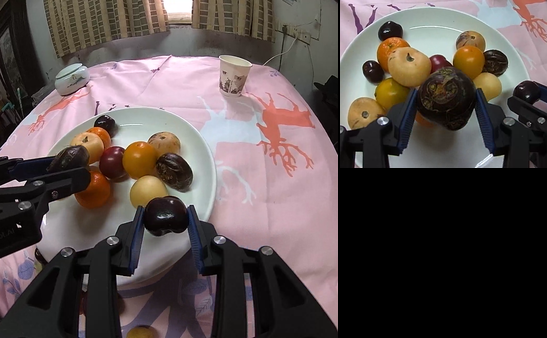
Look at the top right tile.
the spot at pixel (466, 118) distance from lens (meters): 0.11
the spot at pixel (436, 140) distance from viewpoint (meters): 0.18
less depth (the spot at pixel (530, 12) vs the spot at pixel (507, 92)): spot at pixel (507, 92)
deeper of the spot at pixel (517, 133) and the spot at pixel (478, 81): spot at pixel (478, 81)
